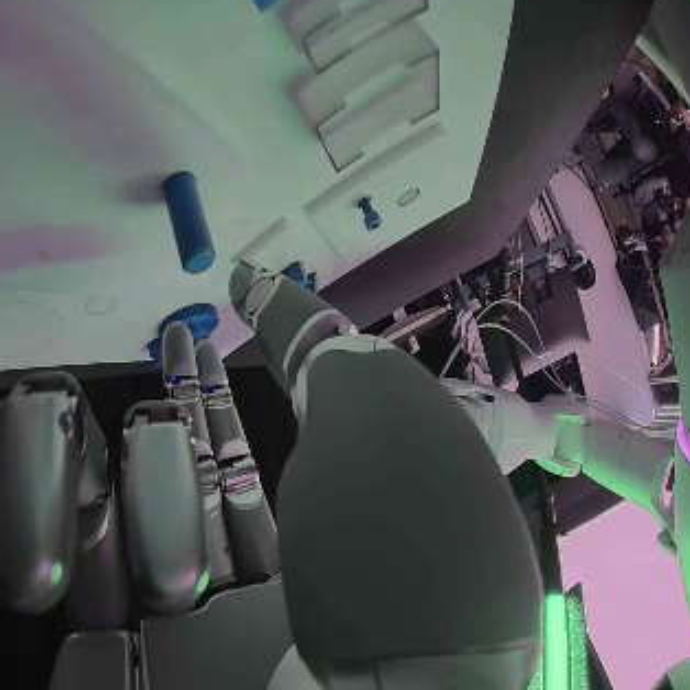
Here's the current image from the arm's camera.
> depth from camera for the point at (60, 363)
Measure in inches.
6.9 inches
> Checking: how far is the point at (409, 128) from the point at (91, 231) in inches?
7.8 inches
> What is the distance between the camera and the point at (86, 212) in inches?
4.0 inches
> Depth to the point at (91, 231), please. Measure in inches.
4.5 inches
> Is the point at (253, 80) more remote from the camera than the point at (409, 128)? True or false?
False
